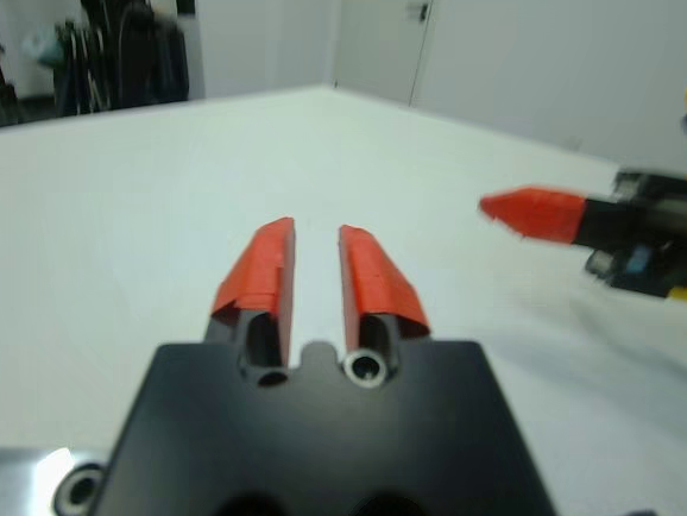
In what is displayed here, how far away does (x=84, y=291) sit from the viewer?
0.25 metres

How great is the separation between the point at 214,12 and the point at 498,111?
8.719 ft

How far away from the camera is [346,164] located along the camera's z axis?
553mm

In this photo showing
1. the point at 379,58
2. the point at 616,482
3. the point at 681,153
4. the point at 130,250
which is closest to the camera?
the point at 616,482

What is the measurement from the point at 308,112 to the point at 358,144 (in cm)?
24.6

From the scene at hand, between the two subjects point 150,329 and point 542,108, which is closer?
point 150,329

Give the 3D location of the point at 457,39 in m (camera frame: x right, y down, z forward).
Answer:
(0.784, -1.512, 2.557)

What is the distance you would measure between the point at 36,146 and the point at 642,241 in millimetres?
684

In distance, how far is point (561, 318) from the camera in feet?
0.96

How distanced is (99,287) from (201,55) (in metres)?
3.87

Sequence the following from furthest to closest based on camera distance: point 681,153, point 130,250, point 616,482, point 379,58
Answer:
point 379,58, point 681,153, point 130,250, point 616,482

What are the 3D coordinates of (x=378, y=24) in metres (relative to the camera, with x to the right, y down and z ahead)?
(0.288, -1.936, 3.018)

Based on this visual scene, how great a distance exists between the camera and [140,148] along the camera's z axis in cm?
52.3

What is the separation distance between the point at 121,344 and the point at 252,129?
1.790ft

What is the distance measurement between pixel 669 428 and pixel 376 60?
135.70 inches

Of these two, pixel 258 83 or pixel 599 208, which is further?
pixel 258 83

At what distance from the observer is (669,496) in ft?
0.59

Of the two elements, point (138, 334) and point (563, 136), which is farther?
point (563, 136)

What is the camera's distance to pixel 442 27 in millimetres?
2603

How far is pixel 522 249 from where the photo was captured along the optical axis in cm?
38.6

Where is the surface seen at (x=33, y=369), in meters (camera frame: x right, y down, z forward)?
(-0.177, 0.064, 0.190)

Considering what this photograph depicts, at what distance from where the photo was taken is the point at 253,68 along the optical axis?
11.687 ft

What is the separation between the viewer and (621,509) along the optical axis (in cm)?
17.2
